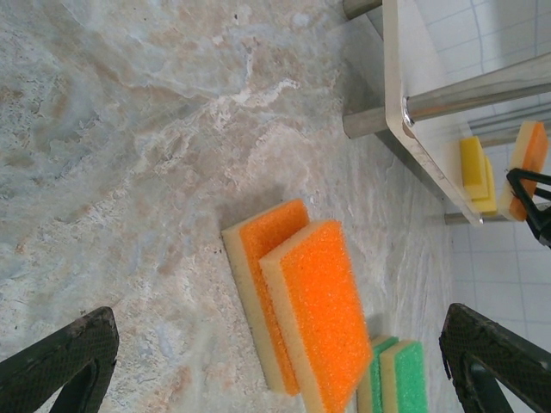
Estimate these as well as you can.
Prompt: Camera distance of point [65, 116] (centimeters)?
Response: It's roughly 14.4 centimeters from the lens.

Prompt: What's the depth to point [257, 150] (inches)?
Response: 9.6 inches.

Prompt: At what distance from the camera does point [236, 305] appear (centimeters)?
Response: I'd estimate 21.0 centimeters.

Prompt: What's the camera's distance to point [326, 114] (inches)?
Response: About 13.1 inches.

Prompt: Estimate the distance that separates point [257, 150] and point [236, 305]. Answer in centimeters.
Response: Around 10.9 centimeters, point to point.

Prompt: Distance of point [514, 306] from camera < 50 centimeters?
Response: no

